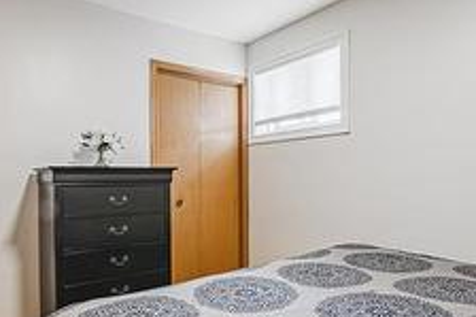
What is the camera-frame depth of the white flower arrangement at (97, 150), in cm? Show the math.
Edges: (78, 147), (122, 147)
Actual size parallel to the image plane ≈ 30.2 cm
Size in pixels = 122 − 78 = 44 px
Focal length ≈ 400 px
Depth = focal length × actual size ÷ size in pixels = 400 × 30.2 ÷ 44 = 274.5 cm
